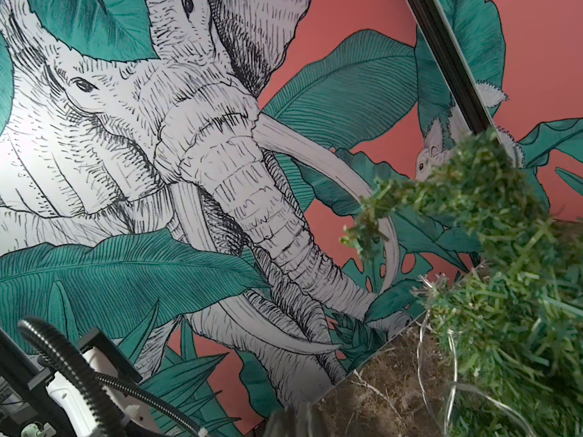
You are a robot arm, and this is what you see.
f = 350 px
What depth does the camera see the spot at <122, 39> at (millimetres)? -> 604 millimetres
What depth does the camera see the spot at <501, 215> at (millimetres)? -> 141 millimetres
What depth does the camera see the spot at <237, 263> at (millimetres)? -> 697 millimetres
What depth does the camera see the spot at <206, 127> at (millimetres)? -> 650 millimetres
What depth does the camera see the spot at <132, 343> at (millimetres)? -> 675 millimetres
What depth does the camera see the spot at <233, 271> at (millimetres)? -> 697 millimetres
